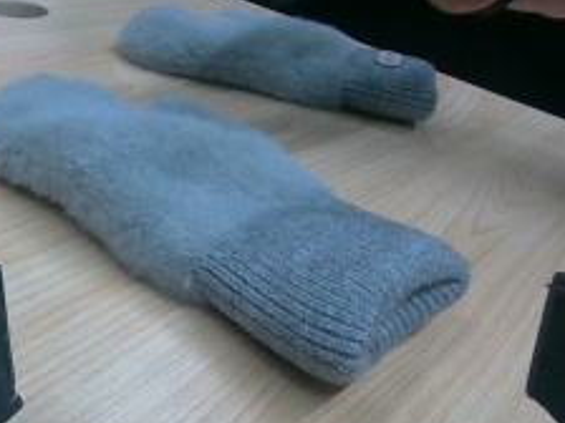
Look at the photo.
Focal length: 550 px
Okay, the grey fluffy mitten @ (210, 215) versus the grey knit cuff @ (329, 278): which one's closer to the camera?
grey knit cuff
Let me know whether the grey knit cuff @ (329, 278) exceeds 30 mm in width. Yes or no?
Yes.
